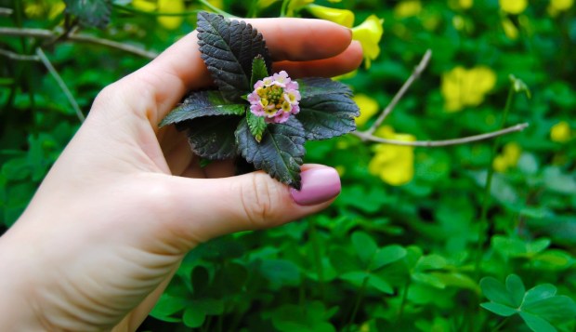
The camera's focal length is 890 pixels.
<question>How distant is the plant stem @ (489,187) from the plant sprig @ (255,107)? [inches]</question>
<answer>5.0</answer>
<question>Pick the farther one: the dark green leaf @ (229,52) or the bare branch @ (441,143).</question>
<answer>bare branch</answer>
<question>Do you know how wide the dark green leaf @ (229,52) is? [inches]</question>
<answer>0.9</answer>
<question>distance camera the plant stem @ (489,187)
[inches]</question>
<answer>15.5</answer>
